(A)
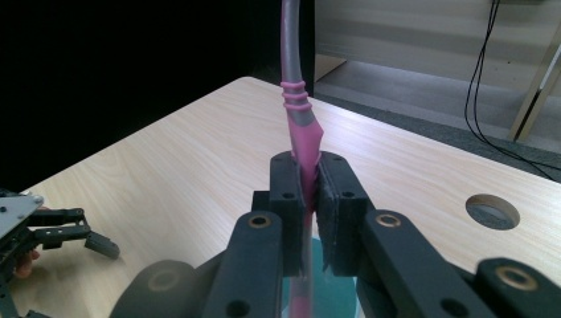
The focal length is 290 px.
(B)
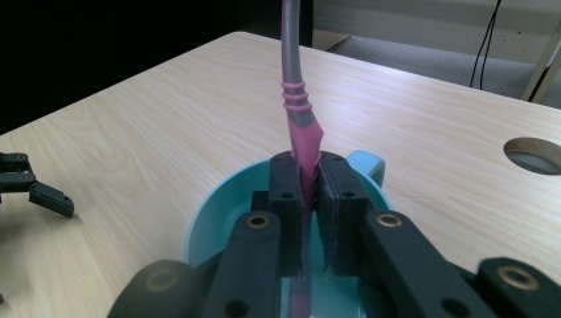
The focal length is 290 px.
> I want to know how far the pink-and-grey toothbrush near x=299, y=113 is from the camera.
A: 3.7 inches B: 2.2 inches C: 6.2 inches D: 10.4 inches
A
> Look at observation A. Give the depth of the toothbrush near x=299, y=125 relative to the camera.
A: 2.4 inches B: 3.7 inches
B
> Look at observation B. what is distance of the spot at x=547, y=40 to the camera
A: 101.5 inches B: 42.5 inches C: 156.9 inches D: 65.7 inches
B
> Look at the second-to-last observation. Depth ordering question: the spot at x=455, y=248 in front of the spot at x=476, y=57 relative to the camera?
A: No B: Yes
B
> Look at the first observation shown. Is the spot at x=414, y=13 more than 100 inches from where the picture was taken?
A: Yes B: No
B
